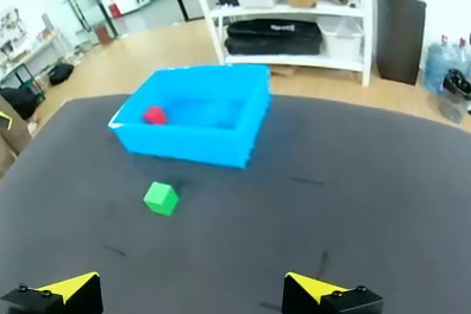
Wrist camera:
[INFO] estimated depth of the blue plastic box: 44.2 cm.
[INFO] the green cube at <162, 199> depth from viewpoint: 32.0 cm.
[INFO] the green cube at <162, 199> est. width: 4.3 cm.
